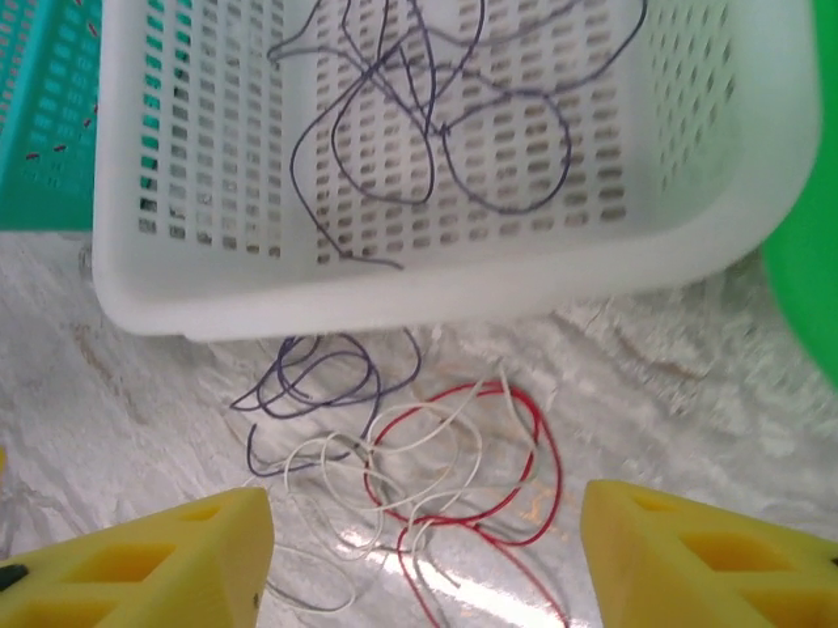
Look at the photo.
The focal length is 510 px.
In the gripper's forward direction, the gap from the tips to the white basket at 697,134 measures 10.5 cm.
Straight-line range from the fingertips to the green basket at 801,254: 10.4 cm.
With the gripper as reference, the teal basket at 47,35 sits to the left.
Horizontally, the white basket at 697,134 is offset from the gripper to the right.
In the wrist view, the vertical jog that puts the tool tip in line with the white basket at 697,134 is 5.5 cm up.
